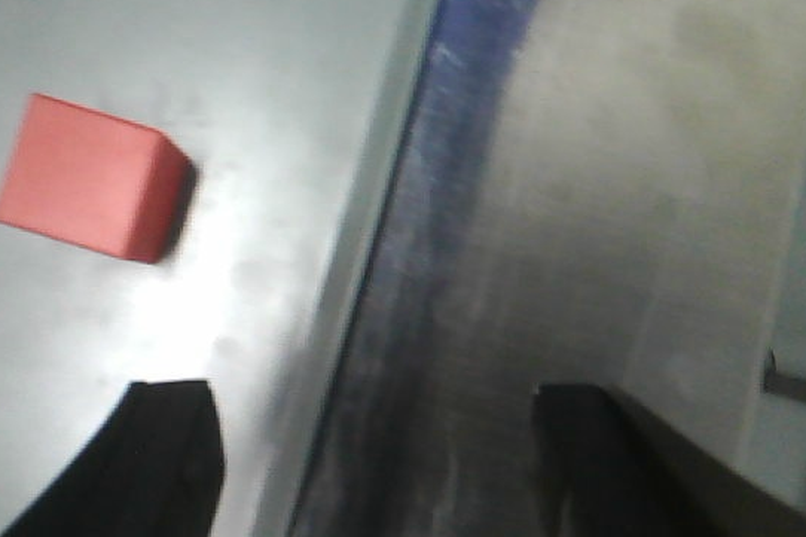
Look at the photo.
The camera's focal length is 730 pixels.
Question: Am I right that the small matte red cube at 85,179 is wider than 2 cm?
Answer: yes

Question: The flat grey metal tray at 258,87 is how far from the small matte red cube at 85,179? Tell me briefly.
Answer: About 7.0 cm apart.

